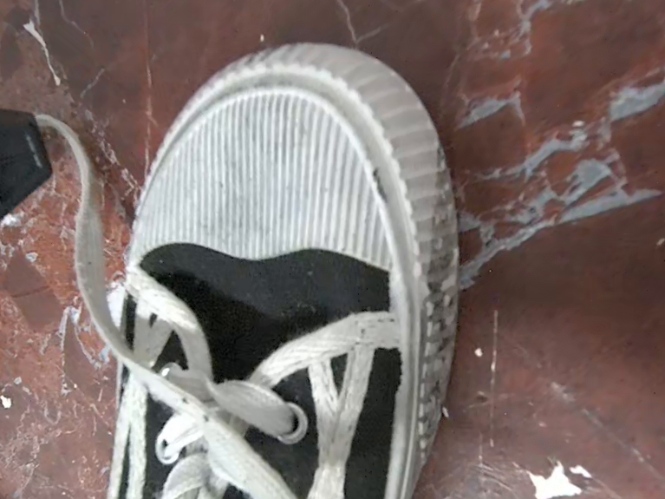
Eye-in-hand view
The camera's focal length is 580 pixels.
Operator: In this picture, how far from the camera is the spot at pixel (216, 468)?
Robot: 130 mm
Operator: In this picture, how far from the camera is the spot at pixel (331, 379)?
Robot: 127 mm
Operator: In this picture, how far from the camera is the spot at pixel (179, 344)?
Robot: 153 mm
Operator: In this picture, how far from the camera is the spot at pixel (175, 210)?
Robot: 154 mm
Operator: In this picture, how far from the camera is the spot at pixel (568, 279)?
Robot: 147 mm
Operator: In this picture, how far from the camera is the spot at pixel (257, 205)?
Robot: 143 mm
